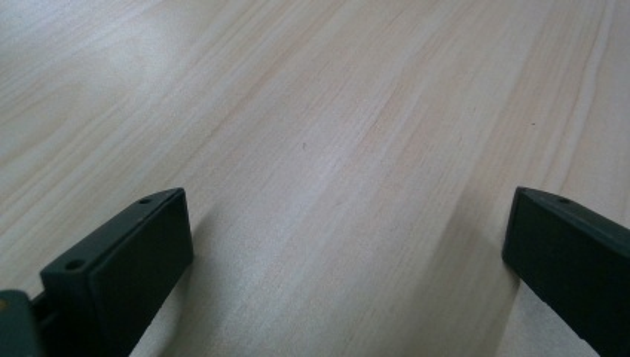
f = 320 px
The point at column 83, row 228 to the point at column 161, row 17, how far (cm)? about 10.2 centimeters
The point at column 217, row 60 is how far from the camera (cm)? about 13.6 centimeters
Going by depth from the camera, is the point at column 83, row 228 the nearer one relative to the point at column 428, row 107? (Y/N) Y
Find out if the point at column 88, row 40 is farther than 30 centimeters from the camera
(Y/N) N
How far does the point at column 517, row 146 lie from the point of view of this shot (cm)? about 11.6 centimeters
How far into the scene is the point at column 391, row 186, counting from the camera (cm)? about 10.9 centimeters
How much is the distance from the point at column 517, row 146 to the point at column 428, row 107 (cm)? about 3.4 centimeters
